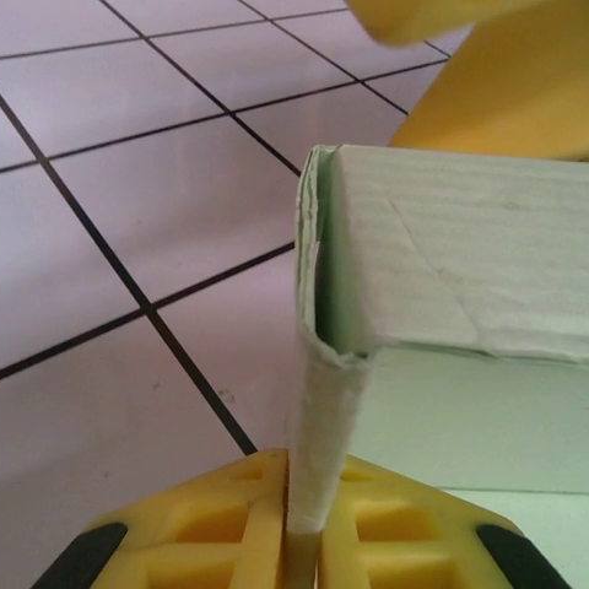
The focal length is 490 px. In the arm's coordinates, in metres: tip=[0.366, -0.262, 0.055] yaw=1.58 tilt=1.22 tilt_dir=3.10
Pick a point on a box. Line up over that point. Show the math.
Box: at (492, 270)
Spot straight below the gripper: (300, 474)
Error right in the picture ~ 0.014 m
Error up in the picture ~ 0.002 m
Picture right, in the arm's axes = (cos(yaw), sin(yaw)) = (cos(1.58), sin(1.58)) = (-0.009, 1.000)
Picture up, in the arm's axes = (-sin(yaw), cos(yaw)) = (-1.000, -0.009)
Move = error right * picture right + error up * picture up = 0.014 * (-0.009, 1.000) + 0.002 * (-1.000, -0.009) = (-0.002, 0.014) m
Target = tip + move = (0.366, -0.262) + (-0.002, 0.014) = (0.364, -0.248) m
Length of the move = sqrt((-0.002)**2 + 0.014**2) = 0.014 m
Lined up before moving (within 0.02 m)? 0.014 < 0.02, so yes
